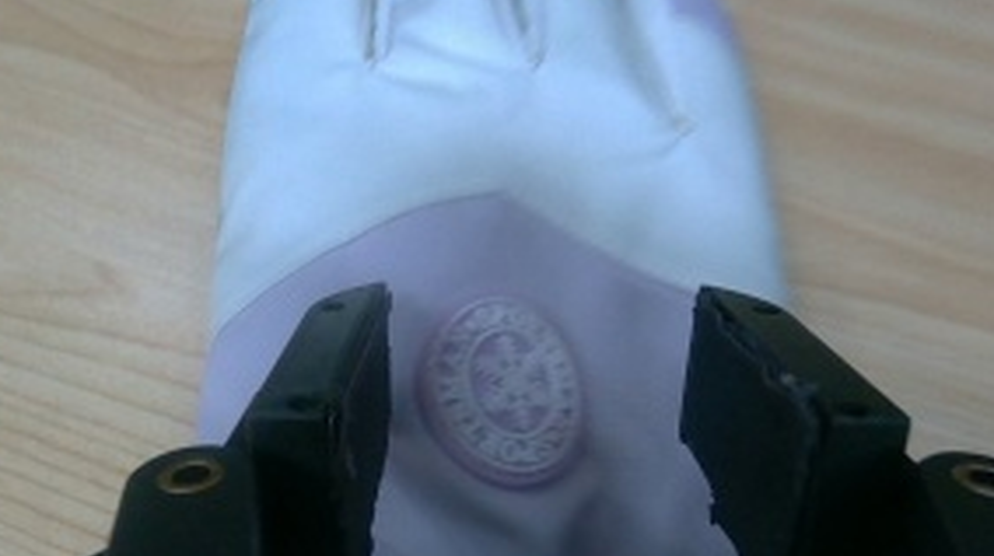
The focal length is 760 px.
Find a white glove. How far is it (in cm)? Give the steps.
Position in the image: (495, 148)
Opposite edges: (218, 278), (782, 278)
Apparent size = 782 − 218 = 564 px
True size ≈ 10.5 cm
Distance from the camera = focal length × true size / apparent size = 760 × 10.5 / 564 = 14.1 cm
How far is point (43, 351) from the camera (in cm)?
15.9
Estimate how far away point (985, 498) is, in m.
0.064
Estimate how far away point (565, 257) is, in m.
0.135
